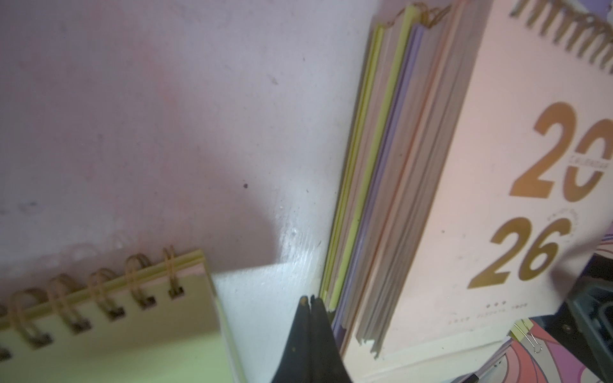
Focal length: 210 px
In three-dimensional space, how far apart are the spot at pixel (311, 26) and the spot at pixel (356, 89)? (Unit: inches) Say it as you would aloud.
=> one inch
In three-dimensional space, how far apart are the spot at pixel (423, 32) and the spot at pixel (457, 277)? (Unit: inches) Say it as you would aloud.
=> four inches
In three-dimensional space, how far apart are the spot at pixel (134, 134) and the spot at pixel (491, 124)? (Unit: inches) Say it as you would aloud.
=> four inches
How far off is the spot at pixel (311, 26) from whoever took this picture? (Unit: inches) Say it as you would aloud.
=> three inches
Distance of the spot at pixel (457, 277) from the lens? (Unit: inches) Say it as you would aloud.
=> four inches
